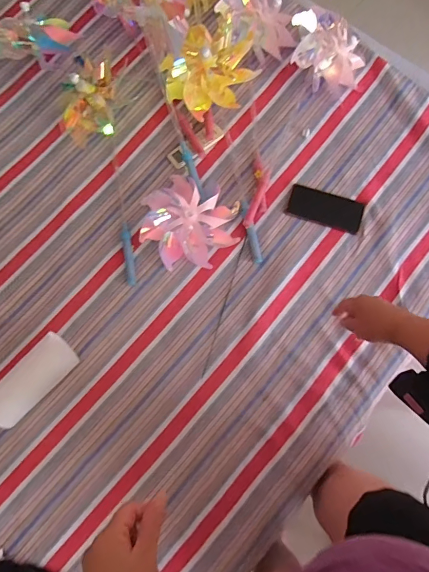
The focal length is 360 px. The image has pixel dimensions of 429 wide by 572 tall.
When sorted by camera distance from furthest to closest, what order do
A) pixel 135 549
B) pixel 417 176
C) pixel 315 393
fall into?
pixel 417 176, pixel 315 393, pixel 135 549

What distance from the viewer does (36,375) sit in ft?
2.331

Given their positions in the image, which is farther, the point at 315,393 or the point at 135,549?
the point at 315,393

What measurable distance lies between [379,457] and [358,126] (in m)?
0.871

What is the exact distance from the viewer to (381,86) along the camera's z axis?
0.841 meters

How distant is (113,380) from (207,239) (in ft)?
1.160

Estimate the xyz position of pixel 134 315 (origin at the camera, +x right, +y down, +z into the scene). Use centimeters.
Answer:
(-16.7, 6.2, 76.1)

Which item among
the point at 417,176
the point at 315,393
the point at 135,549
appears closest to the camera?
the point at 135,549

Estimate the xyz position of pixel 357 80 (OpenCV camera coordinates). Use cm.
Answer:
(34.3, -49.5, 87.5)

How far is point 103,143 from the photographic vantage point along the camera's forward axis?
81.6 cm

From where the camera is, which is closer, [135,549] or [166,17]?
[135,549]

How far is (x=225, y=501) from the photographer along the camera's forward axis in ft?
2.231

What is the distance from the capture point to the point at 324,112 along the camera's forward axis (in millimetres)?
847

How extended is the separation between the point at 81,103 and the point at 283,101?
45.9 centimetres

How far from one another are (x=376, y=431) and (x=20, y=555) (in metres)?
0.892

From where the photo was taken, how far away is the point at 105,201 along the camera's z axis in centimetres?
80.0

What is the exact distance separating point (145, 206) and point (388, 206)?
536 millimetres

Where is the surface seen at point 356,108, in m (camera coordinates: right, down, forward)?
(0.326, -0.410, 0.838)

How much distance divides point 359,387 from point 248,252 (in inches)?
13.97

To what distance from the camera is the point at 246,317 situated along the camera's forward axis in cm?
75.6

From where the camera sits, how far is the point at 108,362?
745 millimetres

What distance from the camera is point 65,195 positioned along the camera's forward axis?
0.826 meters
